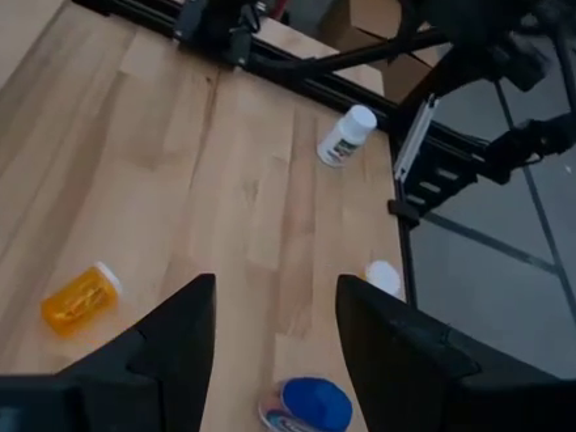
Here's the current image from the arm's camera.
Out of the spot at column 341, row 106 and the spot at column 305, row 32, which one is the farther away? The spot at column 305, row 32
Is it the spot at column 554, row 246 or the spot at column 233, row 195 that's closer to the camera? The spot at column 233, row 195
Looking at this photo, is the spot at column 304, row 249 or the spot at column 246, row 316 farther from where the picture was taken? The spot at column 304, row 249
distance the spot at column 246, row 316 and the spot at column 341, row 106 45.0 cm
